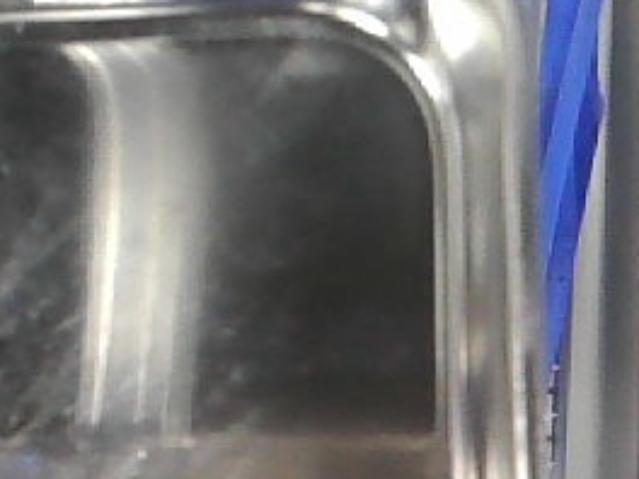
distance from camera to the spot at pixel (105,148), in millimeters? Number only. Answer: 178
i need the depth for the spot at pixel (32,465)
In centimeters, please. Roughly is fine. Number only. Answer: 17
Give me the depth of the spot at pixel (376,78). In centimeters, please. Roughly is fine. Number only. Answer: 17
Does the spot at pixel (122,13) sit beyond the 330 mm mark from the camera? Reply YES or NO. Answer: NO
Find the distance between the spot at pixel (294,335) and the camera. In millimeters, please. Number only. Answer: 165
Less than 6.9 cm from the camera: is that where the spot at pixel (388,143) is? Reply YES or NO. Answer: NO
